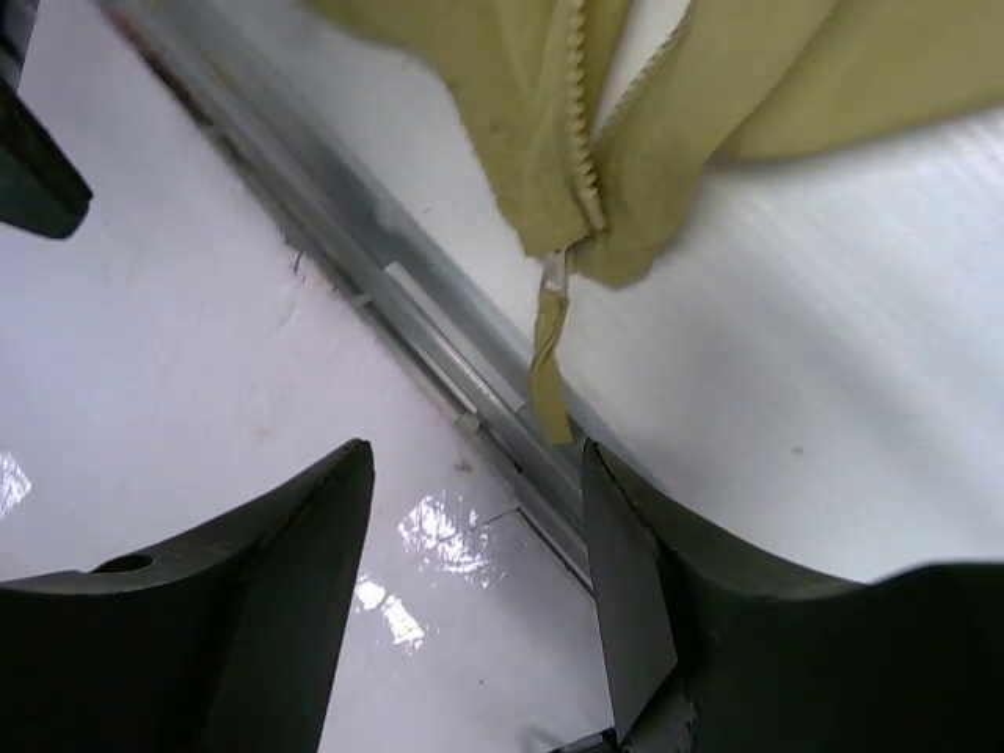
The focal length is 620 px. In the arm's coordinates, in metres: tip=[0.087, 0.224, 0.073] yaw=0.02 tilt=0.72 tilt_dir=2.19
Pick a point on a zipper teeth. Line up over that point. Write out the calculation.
Zipper teeth: pixel (576, 129)
Spot straight below the gripper: (570, 383)
Error right in the picture ≈ 0.012 m
Error up in the picture ≈ 0.076 m
Picture right, in the arm's axes = (cos(yaw), sin(yaw)) = (cos(0.02), sin(0.02)) = (1.000, 0.020)
Picture up, in the arm's axes = (-sin(yaw), cos(yaw)) = (-0.020, 1.000)
Move = error right * picture right + error up * picture up = 0.012 * (1.000, 0.020) + 0.076 * (-0.020, 1.000) = (0.010, 0.076) m
New position = tip + move = (0.087, 0.224) + (0.010, 0.076) = (0.097, 0.300) m
Distance to move = sqrt(0.010^2 + 0.076^2) = 0.077 m
Lined up before the move (within 0.02 m)? 0.077 >= 0.02, so no
